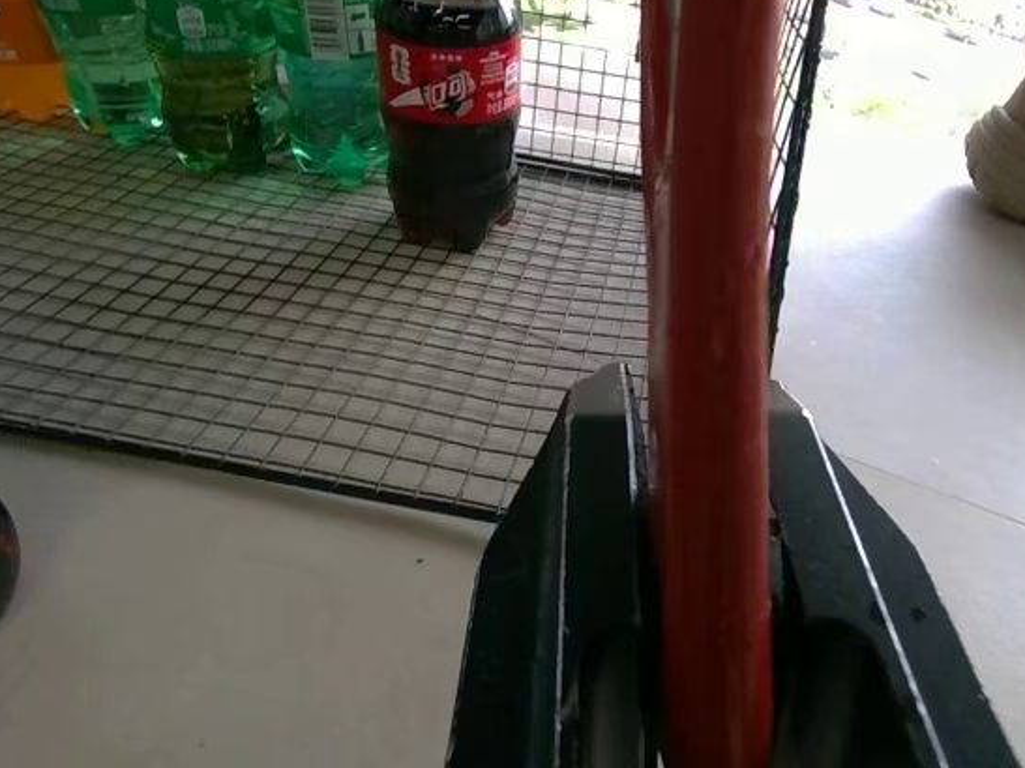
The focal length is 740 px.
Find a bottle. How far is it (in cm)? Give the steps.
Position in the image: (450, 14)
Opposite edges: (381, 59), (518, 59)
Apparent span = 518 - 381 = 137 px
Real span: about 5.4 cm
Depth = focal length * real span / apparent span = 740 * 5.4 / 137 = 29.2 cm
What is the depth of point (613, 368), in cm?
8.7
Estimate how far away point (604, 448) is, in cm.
7.2
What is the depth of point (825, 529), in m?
0.067
